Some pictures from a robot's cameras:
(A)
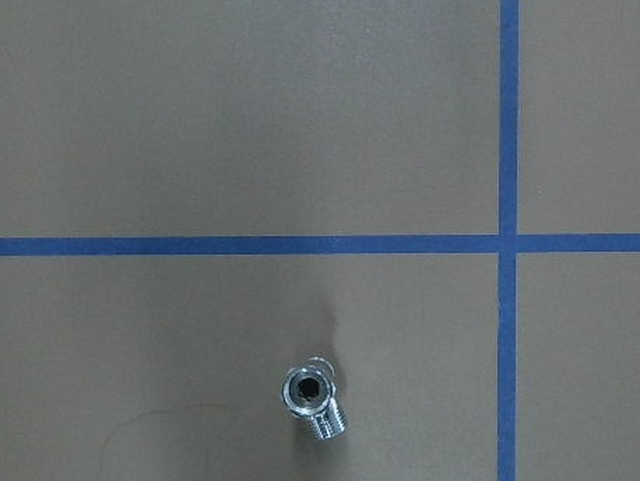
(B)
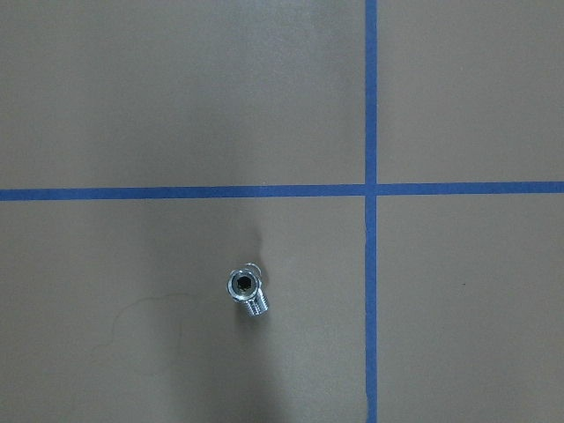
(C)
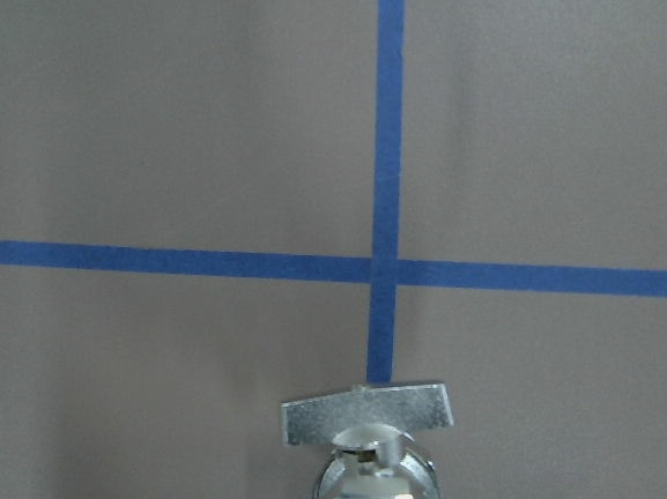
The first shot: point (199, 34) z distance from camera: 0.368 m
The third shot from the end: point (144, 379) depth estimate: 0.369 m
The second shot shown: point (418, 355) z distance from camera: 0.363 m
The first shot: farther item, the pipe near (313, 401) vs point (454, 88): point (454, 88)
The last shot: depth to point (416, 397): 0.167 m
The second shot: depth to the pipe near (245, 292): 0.309 m
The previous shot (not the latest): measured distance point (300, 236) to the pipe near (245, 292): 0.077 m
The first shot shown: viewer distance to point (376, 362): 0.360 m
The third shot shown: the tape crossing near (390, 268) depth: 0.210 m
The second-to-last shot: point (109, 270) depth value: 0.361 m
